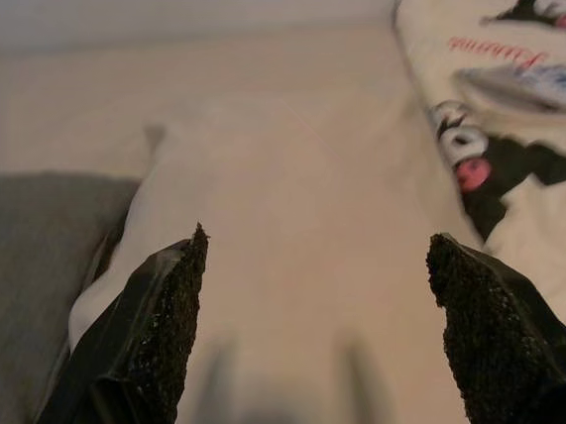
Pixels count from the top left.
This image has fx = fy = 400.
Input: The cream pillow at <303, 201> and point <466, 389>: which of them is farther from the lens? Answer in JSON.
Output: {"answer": "cream pillow at <303, 201>"}
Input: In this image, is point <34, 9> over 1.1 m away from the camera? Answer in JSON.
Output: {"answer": false}
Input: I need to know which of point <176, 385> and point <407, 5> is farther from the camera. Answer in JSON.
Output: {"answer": "point <407, 5>"}
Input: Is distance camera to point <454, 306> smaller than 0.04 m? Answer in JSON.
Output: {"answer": false}
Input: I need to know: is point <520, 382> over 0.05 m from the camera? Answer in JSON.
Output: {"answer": true}
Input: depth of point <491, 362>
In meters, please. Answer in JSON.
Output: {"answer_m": 0.081}
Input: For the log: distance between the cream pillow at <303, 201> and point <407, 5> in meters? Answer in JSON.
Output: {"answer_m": 0.655}
